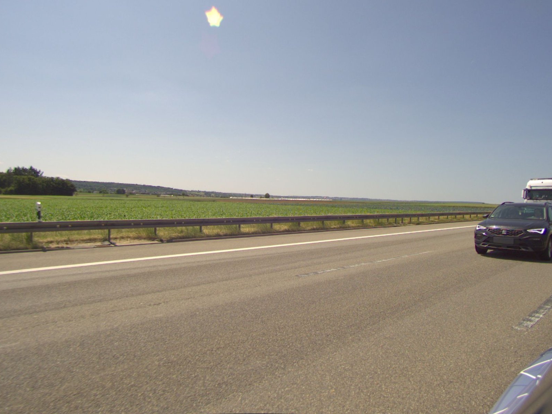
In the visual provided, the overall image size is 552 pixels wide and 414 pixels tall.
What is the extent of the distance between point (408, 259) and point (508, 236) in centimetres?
320

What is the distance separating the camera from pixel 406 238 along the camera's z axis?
15112 mm

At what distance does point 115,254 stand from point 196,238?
3978mm

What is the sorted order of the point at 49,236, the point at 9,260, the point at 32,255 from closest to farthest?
1. the point at 9,260
2. the point at 32,255
3. the point at 49,236

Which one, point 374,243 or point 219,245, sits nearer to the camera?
point 219,245

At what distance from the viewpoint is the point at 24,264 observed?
7588mm

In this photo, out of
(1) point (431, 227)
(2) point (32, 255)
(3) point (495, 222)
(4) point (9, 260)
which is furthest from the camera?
(1) point (431, 227)

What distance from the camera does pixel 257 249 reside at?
10896mm

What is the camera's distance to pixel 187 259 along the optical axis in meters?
8.91

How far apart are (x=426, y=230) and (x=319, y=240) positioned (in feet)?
28.4

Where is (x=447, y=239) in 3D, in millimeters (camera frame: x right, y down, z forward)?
(7196, 1328, 14881)

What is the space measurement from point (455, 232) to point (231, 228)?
1189 cm

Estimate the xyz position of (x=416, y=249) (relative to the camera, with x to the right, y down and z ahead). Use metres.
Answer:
(4.57, 1.34, 11.49)

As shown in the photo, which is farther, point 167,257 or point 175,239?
point 175,239

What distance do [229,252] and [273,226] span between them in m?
8.88

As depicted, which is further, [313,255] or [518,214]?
[518,214]

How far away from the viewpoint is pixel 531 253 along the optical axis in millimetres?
10968

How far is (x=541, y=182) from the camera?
31478mm

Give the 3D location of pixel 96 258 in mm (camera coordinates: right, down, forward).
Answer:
(-4565, 1270, 8450)

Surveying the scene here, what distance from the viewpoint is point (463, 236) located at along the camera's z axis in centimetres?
1683

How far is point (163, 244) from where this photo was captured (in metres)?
11.8

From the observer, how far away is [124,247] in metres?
10.7

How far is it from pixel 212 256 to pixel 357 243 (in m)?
6.06
